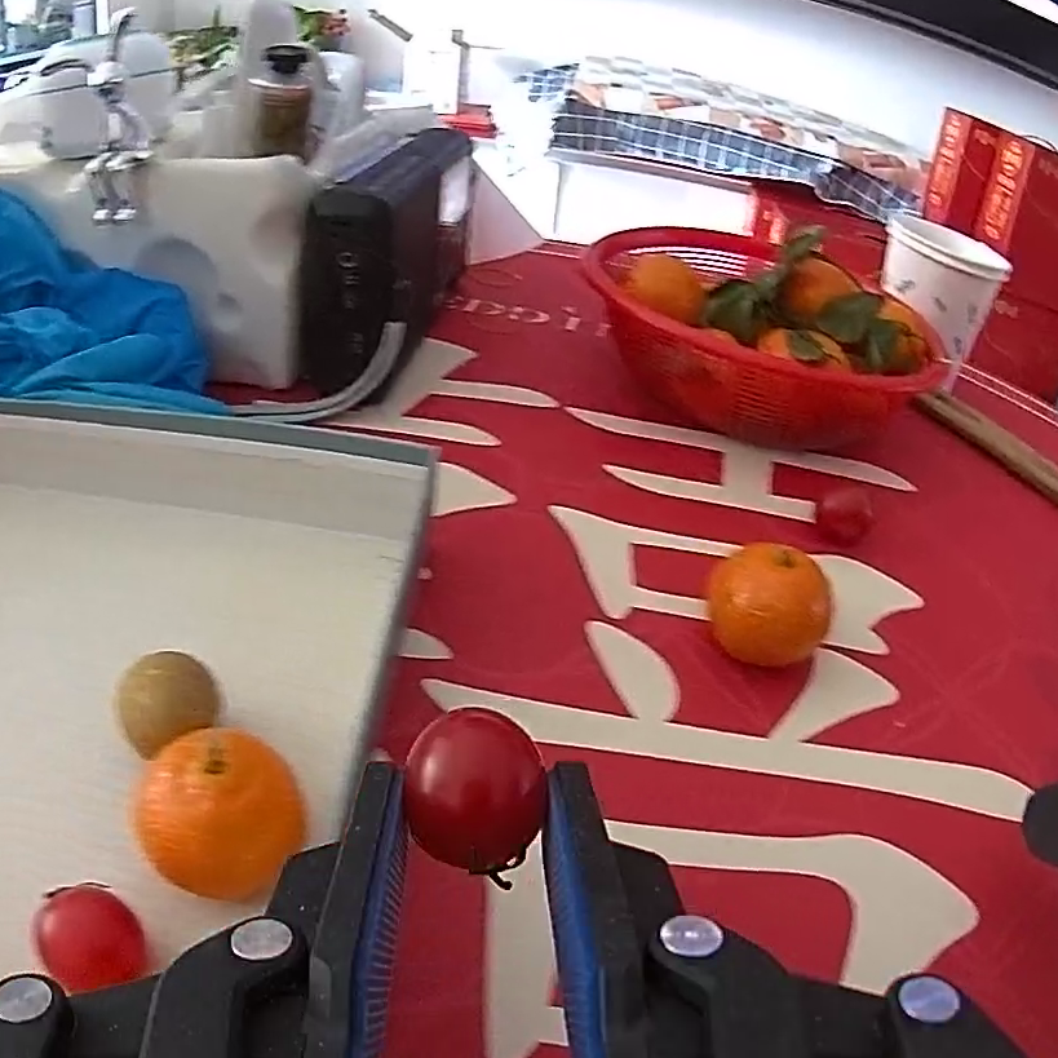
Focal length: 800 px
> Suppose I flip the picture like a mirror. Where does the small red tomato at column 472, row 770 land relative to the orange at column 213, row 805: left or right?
left
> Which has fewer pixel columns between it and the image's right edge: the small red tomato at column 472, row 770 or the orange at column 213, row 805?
the small red tomato
